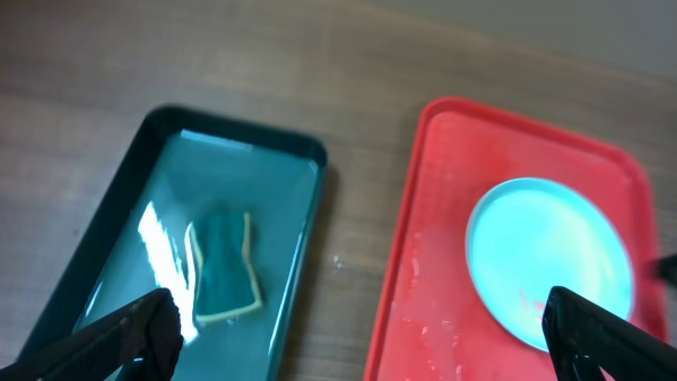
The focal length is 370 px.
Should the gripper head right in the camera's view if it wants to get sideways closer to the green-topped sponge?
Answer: no
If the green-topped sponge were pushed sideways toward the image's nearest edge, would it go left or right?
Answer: left
